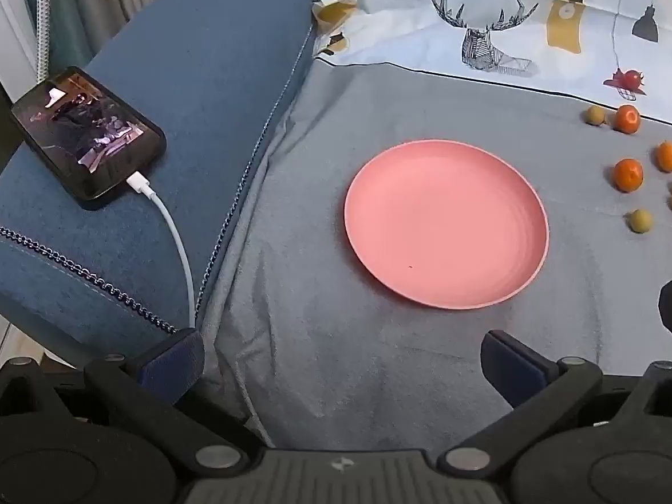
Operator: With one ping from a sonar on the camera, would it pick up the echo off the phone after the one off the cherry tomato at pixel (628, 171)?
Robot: No.
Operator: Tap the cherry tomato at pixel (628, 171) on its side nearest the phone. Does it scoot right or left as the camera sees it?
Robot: Right.
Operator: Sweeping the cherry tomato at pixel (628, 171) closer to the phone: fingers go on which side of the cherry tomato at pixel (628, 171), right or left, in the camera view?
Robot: Right.
